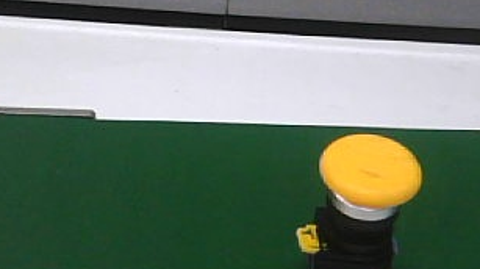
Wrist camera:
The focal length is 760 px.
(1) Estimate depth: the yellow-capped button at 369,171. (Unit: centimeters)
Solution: About 29.2 centimeters.
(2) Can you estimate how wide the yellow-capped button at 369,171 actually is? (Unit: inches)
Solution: My estimate is 1.5 inches.
